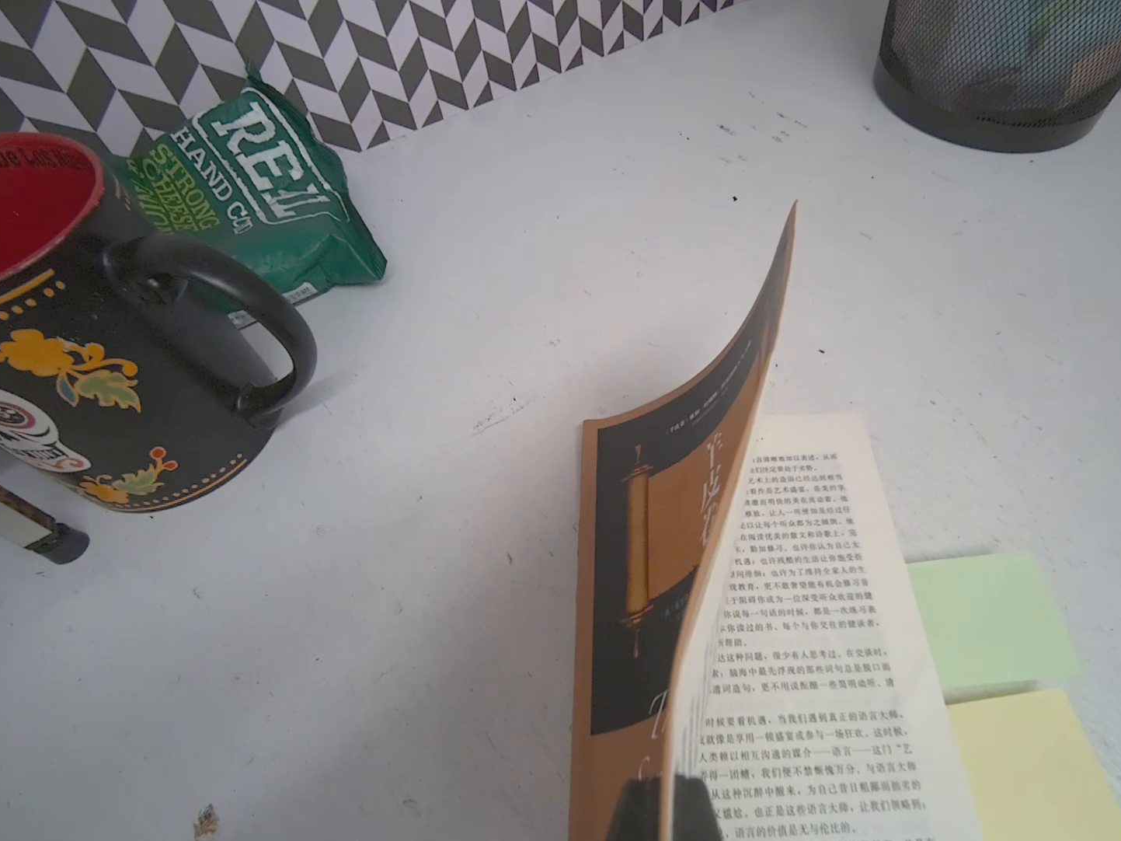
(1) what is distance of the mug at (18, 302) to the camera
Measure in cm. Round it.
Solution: 18 centimetres
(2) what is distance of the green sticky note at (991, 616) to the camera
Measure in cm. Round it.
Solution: 23 centimetres
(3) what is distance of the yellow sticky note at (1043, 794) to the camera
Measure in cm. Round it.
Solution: 20 centimetres
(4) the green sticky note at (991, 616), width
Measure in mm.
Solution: 62 millimetres
